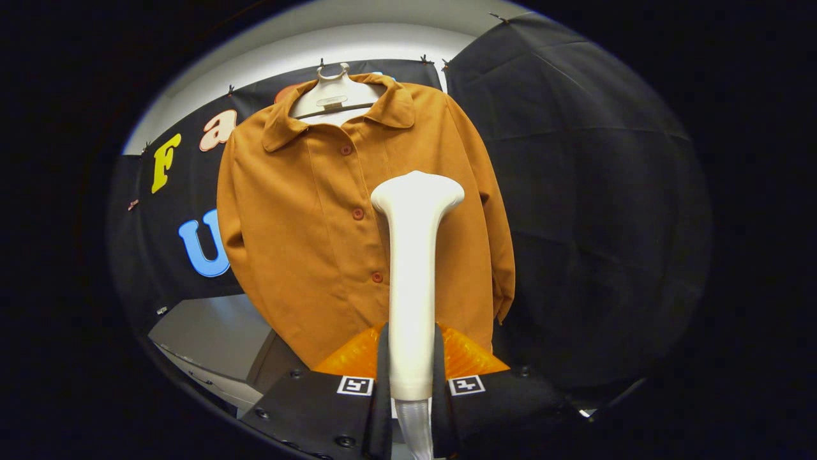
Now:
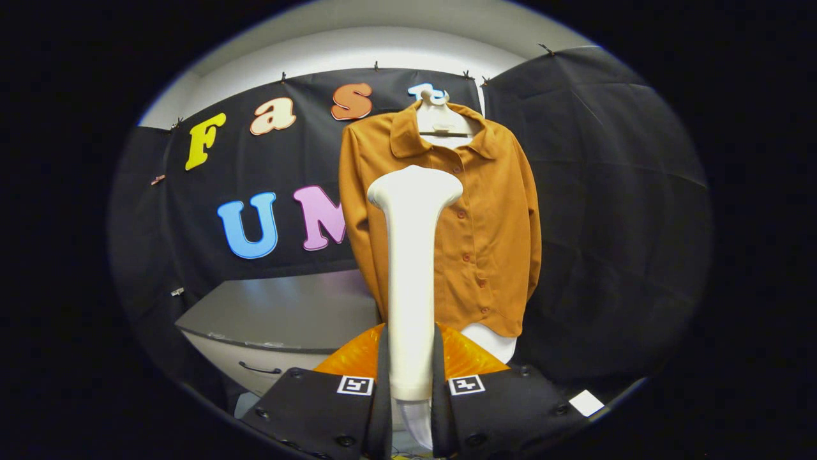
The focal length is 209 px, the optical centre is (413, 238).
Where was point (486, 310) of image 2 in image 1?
hidden
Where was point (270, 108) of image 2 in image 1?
[217, 123]
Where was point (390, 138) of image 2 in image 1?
[264, 131]
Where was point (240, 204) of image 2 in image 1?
[195, 223]
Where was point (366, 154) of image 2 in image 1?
[239, 156]
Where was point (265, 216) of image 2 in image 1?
[216, 233]
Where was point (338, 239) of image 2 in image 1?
hidden
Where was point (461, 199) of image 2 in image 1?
[354, 192]
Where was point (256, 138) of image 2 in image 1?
[205, 155]
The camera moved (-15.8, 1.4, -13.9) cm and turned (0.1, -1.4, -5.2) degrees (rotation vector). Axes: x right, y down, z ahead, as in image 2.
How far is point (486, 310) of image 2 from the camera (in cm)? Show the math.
Match in image 1: hidden, so can't triangulate
Estimated depth ~ 44.6 cm
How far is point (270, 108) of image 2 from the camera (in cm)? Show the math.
Match in image 1: (217, 123)
Lens distortion: too large to triangulate
Estimated depth ~ 61.9 cm
